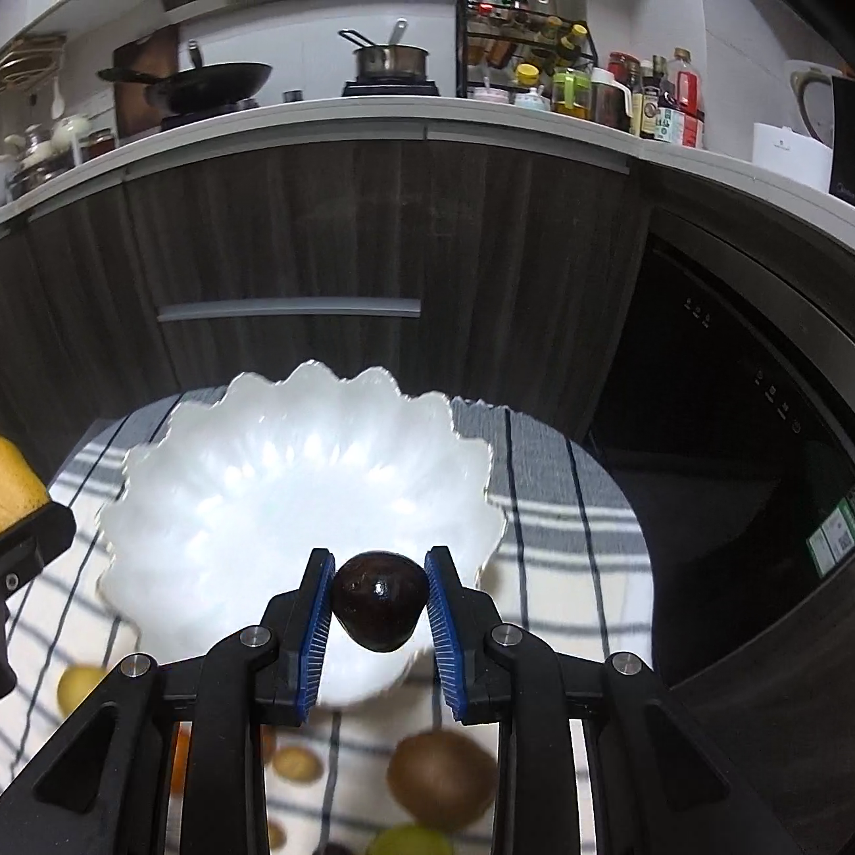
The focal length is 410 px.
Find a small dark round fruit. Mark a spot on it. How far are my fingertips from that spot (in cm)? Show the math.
Where the fingertips would meet: at (381, 564), depth ≈ 12.9 cm
Small dark round fruit: at (381, 592), depth ≈ 10.3 cm
Ahead = object depth − fingertip depth = 10.3 − 12.9 = -2.6 cm
Right of the fingertips ≈ 0.0 cm
Down from the fingertips ≈ 0.0 cm
Total distance = √(ahead² + right² + down²) = √((-2.6)² + 0.0² + 0.0²) = 2.6 cm
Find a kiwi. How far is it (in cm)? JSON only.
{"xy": [439, 776], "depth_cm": 15.1}
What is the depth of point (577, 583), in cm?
27.2
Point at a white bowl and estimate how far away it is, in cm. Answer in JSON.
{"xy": [271, 473], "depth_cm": 34.8}
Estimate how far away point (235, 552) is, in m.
0.29
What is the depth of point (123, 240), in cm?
65.1
